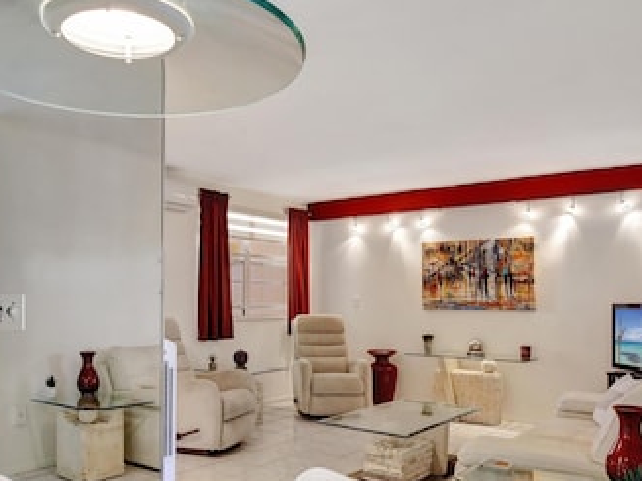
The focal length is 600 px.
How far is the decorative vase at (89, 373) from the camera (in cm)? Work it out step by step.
Opposite edges: (88, 350), (87, 394)
Actual span ~ 18.4 cm
Apparent span = sqrt((88 - 87)**2 + (394 - 350)**2) = 44 px
Distance = focal length * actual span / apparent span = 600 * 18.4 / 44 = 250.9 cm
